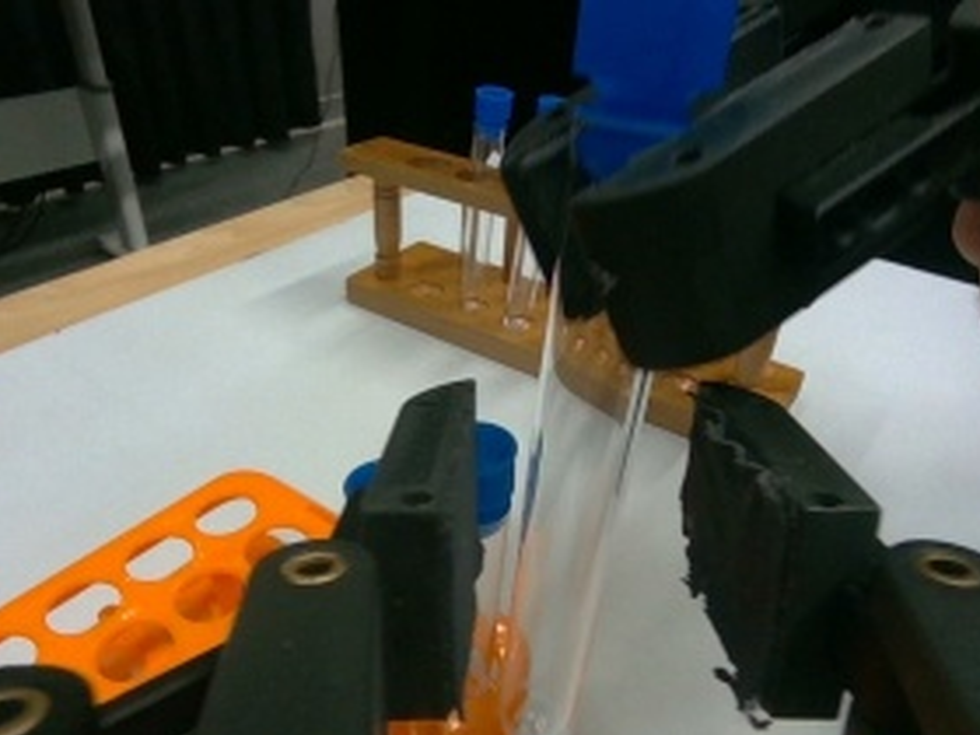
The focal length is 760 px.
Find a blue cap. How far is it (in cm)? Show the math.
Position in the image: (652, 43)
Edge pixels: (593, 89), (719, 89)
Size in the image = 719 - 593 = 126 px
Actual size ≈ 1.3 cm
Depth = focal length * actual size / size in the image = 760 * 1.3 / 126 = 7.8 cm
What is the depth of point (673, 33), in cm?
7.6
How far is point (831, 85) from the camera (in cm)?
7.4
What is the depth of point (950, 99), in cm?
8.3
